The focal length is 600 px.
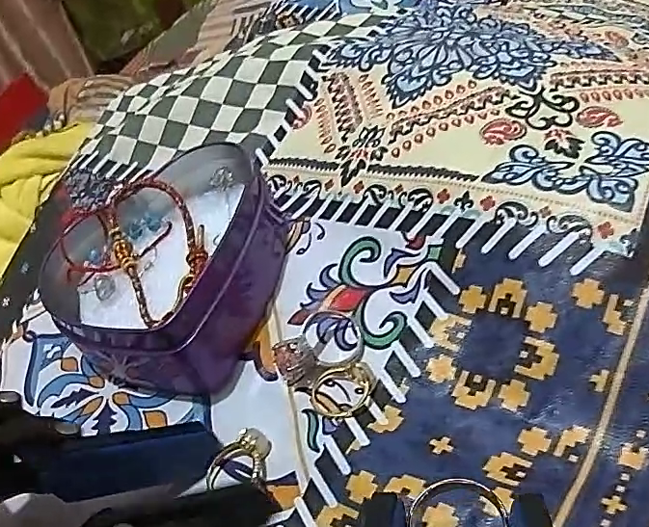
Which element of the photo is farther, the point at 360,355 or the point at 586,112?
the point at 586,112

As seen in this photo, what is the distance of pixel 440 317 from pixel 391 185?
5.8 cm

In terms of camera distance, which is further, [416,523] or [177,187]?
[177,187]

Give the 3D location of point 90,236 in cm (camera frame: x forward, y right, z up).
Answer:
(24.9, -10.4, 1.5)

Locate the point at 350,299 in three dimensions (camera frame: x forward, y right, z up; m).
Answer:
(0.211, 0.009, -0.013)

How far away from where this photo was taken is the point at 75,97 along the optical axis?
0.981 metres

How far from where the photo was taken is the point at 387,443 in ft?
0.544

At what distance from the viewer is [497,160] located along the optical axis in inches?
8.07

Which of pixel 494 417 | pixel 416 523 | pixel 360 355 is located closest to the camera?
pixel 416 523

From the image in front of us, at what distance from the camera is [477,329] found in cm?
18.2

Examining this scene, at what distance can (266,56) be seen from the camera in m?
0.311

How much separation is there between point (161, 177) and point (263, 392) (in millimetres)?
110

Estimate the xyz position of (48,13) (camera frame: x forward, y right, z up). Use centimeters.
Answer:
(162.7, -89.5, 80.7)

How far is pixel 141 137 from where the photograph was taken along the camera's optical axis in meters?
0.325

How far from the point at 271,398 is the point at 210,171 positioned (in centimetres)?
10.9

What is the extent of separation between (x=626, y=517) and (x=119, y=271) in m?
0.202

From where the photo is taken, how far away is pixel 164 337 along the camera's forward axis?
0.185 m

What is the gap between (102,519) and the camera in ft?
0.426

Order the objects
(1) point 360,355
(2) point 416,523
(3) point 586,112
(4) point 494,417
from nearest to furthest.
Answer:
(2) point 416,523 < (4) point 494,417 < (1) point 360,355 < (3) point 586,112

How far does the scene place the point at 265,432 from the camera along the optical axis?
183 millimetres

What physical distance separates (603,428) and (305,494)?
0.289ft

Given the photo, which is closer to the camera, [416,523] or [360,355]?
[416,523]

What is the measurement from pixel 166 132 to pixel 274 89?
0.067m
